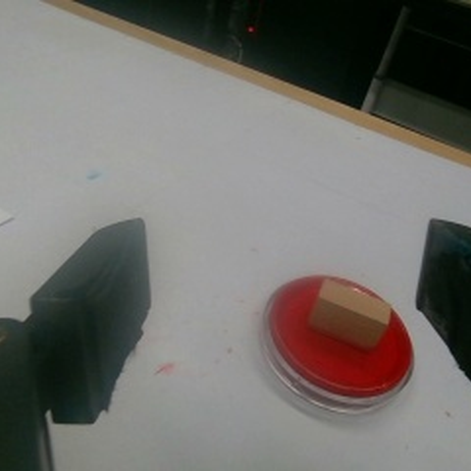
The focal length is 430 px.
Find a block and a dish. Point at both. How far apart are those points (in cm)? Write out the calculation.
Block: pixel (350, 313), depth ≈ 20.4 cm
Dish: pixel (340, 344), depth ≈ 21.5 cm
Gap in the image plane ≈ 1.8 cm
Depth gap = 21.5 - 20.4 = 1.1 cm
Total distance = sqrt(gap in the image plane^2 + depth gap^2) = sqrt(1.8^2 + 1.1^2) = 2.1 cm
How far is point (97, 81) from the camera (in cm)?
43.3
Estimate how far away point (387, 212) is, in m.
0.35
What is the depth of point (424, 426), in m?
0.20
